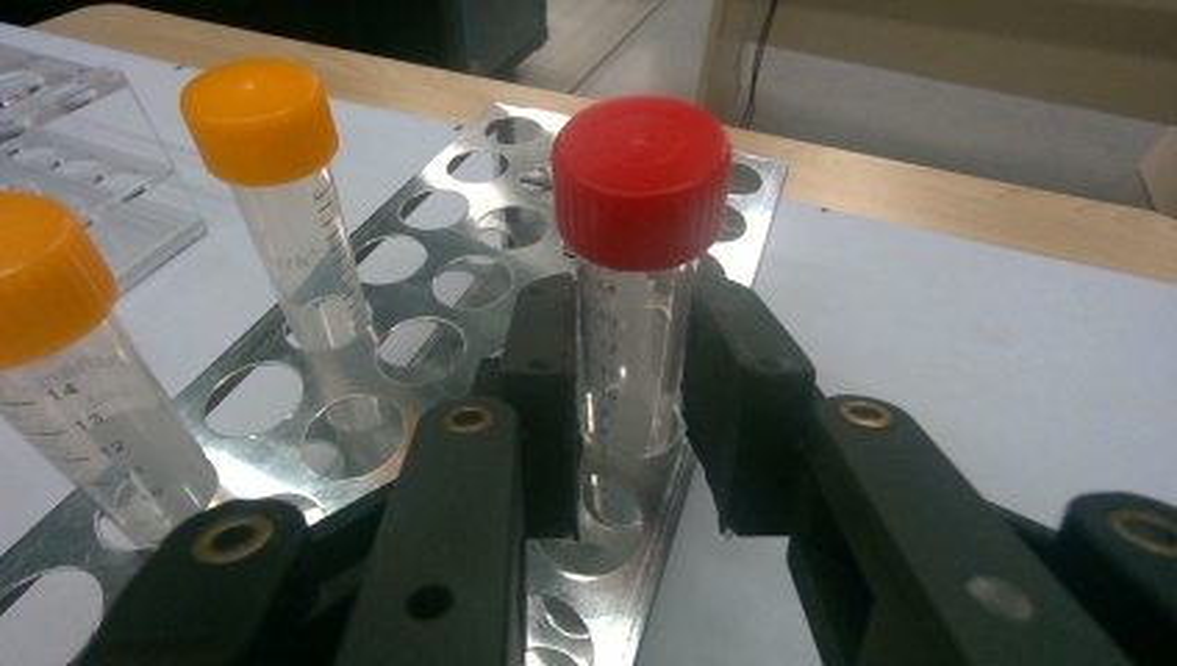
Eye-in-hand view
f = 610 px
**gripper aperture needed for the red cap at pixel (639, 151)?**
0.7 in.

